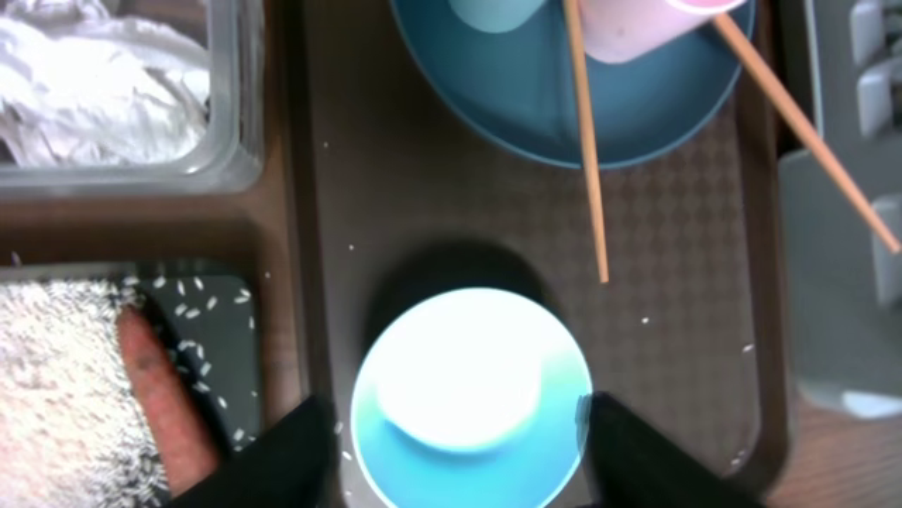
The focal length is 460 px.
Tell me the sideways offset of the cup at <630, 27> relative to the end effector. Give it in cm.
8.8 cm right.
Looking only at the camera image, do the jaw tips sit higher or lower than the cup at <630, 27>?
Lower.
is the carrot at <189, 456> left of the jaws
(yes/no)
Yes.
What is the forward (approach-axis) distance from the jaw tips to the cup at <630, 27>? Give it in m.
Around 0.183 m.
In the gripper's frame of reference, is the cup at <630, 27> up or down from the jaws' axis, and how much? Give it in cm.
7.4 cm up.
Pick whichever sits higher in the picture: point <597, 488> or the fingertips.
The fingertips.
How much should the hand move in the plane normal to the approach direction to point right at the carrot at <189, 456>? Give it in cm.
12.9 cm left / 11.3 cm down.
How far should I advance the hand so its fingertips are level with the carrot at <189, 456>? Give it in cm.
Around 8.4 cm.
